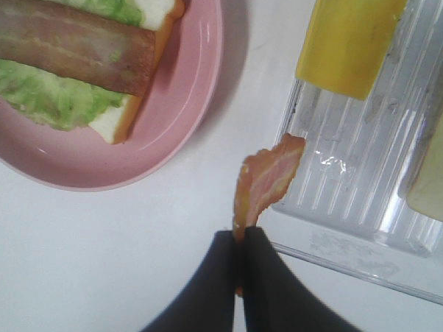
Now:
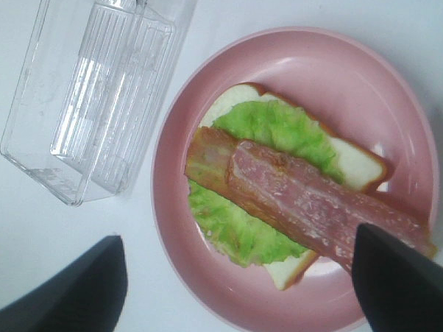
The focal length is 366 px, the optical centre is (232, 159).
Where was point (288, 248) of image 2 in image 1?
[106, 100]
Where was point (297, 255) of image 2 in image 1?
[117, 105]
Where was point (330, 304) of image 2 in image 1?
[159, 144]
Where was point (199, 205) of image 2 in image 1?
[2, 79]
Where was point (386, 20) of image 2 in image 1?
out of view
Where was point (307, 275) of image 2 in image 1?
[136, 127]
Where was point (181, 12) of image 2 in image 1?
out of view
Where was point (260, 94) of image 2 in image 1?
out of view
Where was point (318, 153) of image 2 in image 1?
out of view
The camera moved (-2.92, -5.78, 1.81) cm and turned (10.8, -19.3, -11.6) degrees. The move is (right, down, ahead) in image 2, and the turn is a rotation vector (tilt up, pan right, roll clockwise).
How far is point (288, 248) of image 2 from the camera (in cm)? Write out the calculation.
In image 1: (106, 100)
Lens distortion: small
Without the rotation = (106, 100) rotated by (-10.8, 19.3, 11.6) degrees = (241, 160)
Disparity in y = 160 - 248 = -88 px
Pixels from centre = 160 - 159 = 1 px
Depth = (focal length * move down - pixels from centre * move ahead) / disparity = (366 * (-5.78) - 1 * 1.81) / (-88) = (-2115.48 - 1.81) / (-88) = -2117.29 / (-88) = 24.1 cm
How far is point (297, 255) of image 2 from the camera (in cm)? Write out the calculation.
In image 1: (117, 105)
Lens distortion: small
Without the rotation = (117, 105) rotated by (-10.8, 19.3, 11.6) degrees = (250, 167)
Disparity in y = 167 - 255 = -88 px
Pixels from centre = 167 - 159 = 8 px
Depth = (focal length * move down - pixels from centre * move ahead) / disparity = (366 * (-5.78) - 8 * 1.81) / (-88) = (-2115.48 - 14.48) / (-88) = -2129.96 / (-88) = 24.2 cm
